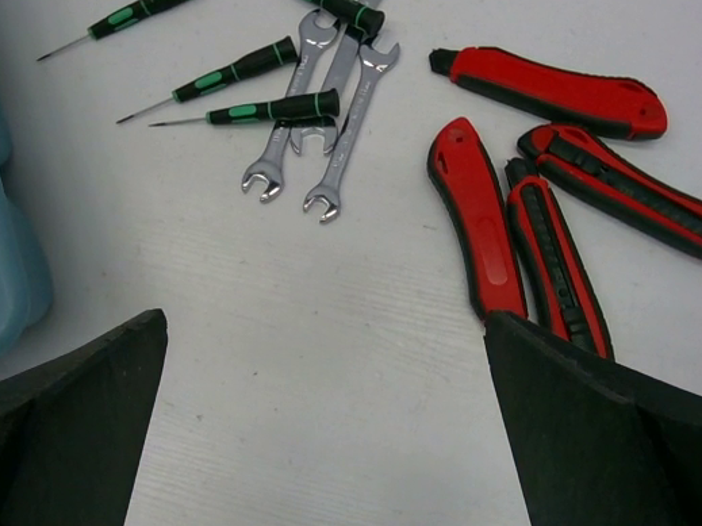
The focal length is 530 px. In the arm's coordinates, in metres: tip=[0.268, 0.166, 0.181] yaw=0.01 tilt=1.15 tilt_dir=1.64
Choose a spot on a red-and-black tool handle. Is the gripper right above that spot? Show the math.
Red-and-black tool handle: at (616, 107)
Spot straight below the gripper: (369, 373)
Error right in the image ~ 0.166 m
Error up in the image ~ 0.161 m
Image right, in the arm's axes = (cos(yaw), sin(yaw)) = (cos(0.01), sin(0.01)) = (1.000, 0.010)
Image up, in the arm's axes = (-sin(yaw), cos(yaw)) = (-0.010, 1.000)
Move = error right * image right + error up * image up = 0.166 * (1.000, 0.010) + 0.161 * (-0.010, 1.000) = (0.164, 0.163) m
Goal = tip + move = (0.268, 0.166) + (0.164, 0.163) = (0.432, 0.329) m
Length of the move = sqrt(0.164**2 + 0.163**2) = 0.231 m
Lined up (within 0.02 m)? 0.231 >= 0.02, so no
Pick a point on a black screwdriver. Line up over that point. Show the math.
Black screwdriver: at (315, 104)
Spot straight below the gripper: (369, 373)
Error right in the image ~ -0.029 m
Error up in the image ~ 0.179 m
Image right, in the arm's axes = (cos(yaw), sin(yaw)) = (cos(0.01), sin(0.01)) = (1.000, 0.010)
Image up, in the arm's axes = (-sin(yaw), cos(yaw)) = (-0.010, 1.000)
Move = error right * image right + error up * image up = -0.029 * (1.000, 0.010) + 0.179 * (-0.010, 1.000) = (-0.031, 0.179) m
Goal = tip + move = (0.268, 0.166) + (-0.031, 0.179) = (0.237, 0.345) m
Length of the move = sqrt((-0.031)**2 + 0.179**2) = 0.182 m
Already lined up (within 0.02 m)? 0.182 >= 0.02, so no
